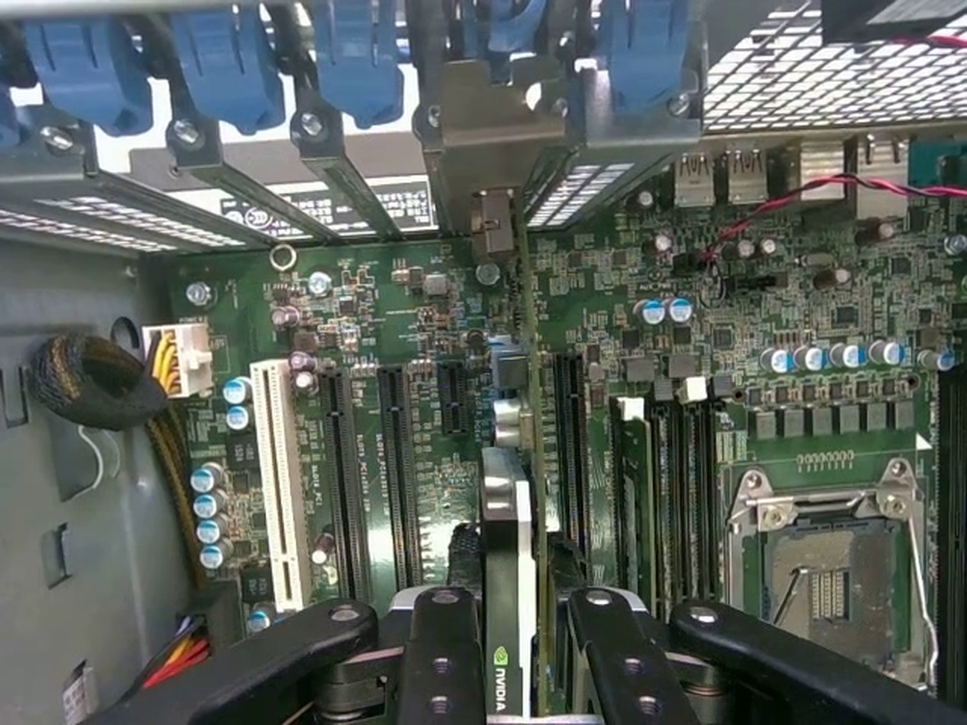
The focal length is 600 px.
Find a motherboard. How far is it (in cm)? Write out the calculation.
Position in the image: (722, 423)
Opposite edges: (191, 443), (936, 443)
Apparent size = 936 - 191 = 745 px
True size: about 27.4 cm
Distance = focal length * true size / apparent size = 600 * 27.4 / 745 = 22.1 cm
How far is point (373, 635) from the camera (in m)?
0.097
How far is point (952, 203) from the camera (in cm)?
21.4
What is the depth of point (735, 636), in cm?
9.2
